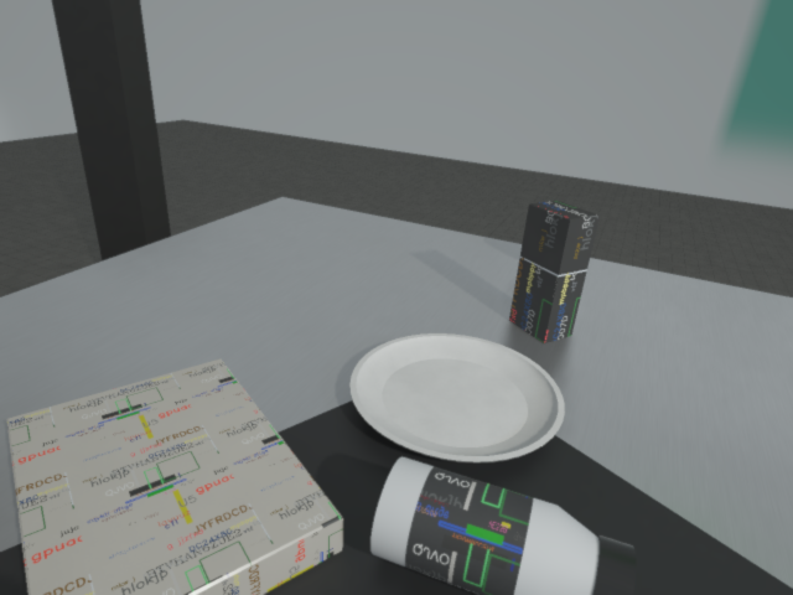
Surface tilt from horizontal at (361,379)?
34°
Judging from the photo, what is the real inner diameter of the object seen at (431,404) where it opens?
12.6cm
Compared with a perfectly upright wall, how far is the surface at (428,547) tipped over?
19°
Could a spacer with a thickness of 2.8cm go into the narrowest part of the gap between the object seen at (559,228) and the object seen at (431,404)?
yep
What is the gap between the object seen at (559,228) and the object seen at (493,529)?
19.5cm
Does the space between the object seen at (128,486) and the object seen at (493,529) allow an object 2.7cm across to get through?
nope
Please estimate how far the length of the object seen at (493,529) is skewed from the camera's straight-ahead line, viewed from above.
71°
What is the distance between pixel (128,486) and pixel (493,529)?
15.9cm
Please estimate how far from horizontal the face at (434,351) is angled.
22°
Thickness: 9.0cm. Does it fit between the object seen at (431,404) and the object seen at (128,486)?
nope
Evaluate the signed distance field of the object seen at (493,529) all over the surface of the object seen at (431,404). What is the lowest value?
2.7cm
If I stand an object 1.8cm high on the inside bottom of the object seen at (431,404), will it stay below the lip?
nope
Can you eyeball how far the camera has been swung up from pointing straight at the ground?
64°
